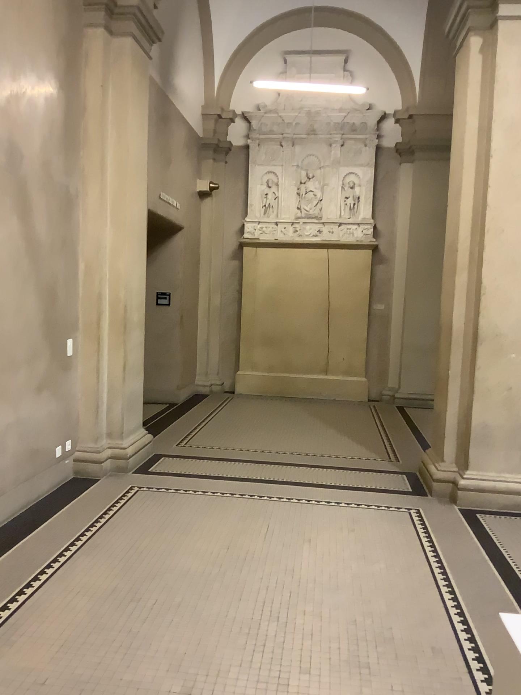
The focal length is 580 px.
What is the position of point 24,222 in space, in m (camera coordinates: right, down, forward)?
(-1.68, -0.84, 4.14)

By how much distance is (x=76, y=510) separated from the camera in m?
4.23

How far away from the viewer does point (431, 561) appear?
11.9ft

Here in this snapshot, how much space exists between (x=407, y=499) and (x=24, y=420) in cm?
307

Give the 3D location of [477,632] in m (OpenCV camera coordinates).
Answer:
(1.06, 1.43, 2.82)

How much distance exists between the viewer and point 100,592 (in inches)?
123

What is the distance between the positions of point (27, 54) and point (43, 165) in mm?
778

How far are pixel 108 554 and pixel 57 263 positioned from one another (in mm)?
2491

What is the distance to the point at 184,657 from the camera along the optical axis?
8.53ft

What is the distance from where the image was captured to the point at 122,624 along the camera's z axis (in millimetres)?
2836

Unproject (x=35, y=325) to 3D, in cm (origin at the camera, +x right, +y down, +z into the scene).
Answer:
(-171, -11, 441)

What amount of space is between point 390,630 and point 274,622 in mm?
582

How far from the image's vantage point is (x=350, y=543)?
3887 mm

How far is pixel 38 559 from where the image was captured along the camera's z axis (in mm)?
3449

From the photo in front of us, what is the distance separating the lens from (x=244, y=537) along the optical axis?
391cm

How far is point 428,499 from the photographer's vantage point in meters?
4.75
